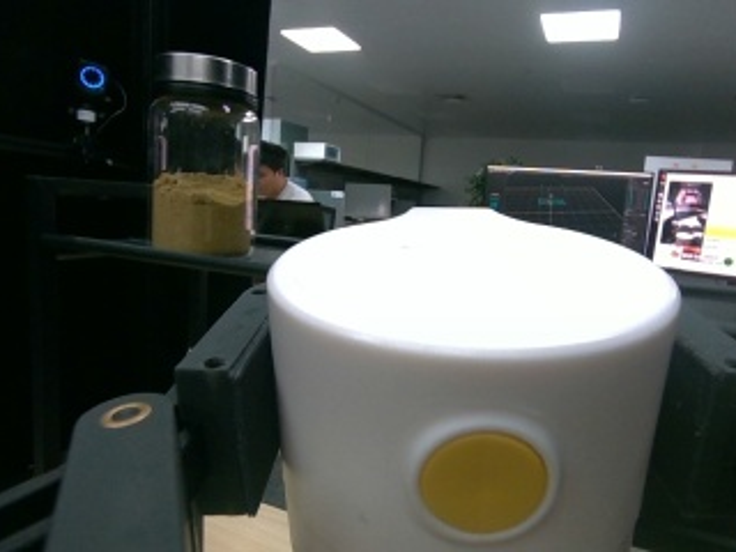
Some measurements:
From the lens, the surface at (132, 300) is about 5.1 ft away.
The camera is separated from the surface at (330, 95) by 18.2 ft.
In the real scene, the surface at (580, 221) and the surface at (474, 182) are separated by 7.3 ft, point to point.
Of the surface at (371, 132) and the surface at (629, 72), the one farther from the camera is the surface at (371, 132).
Of the surface at (580, 221) and the surface at (474, 182), the one with the larger depth is the surface at (474, 182).
The actual distance between the surface at (442, 136) and the surface at (371, 132) is close to 2.9 ft.
